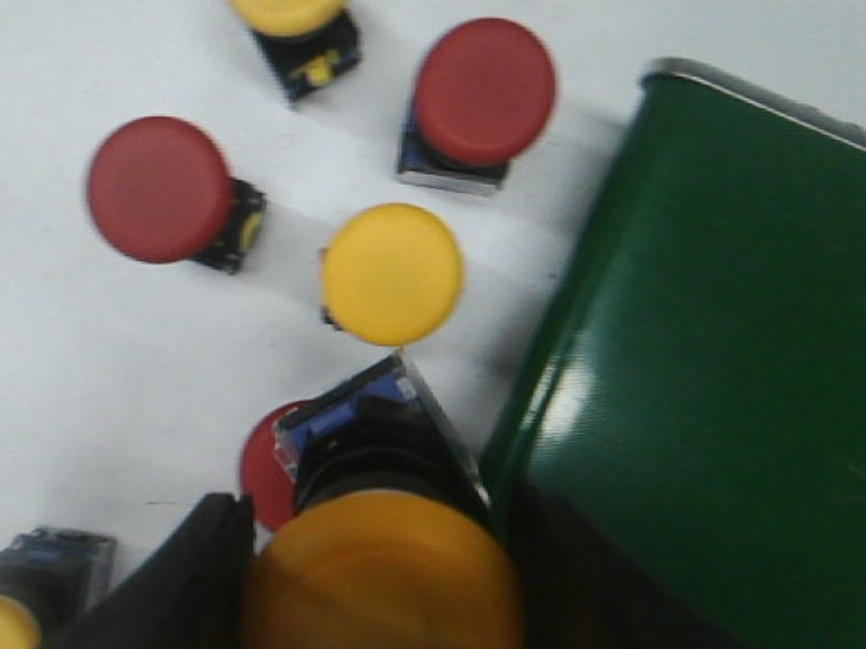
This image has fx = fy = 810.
Does the red button near (159, 183) stretch wider than 50 mm? No
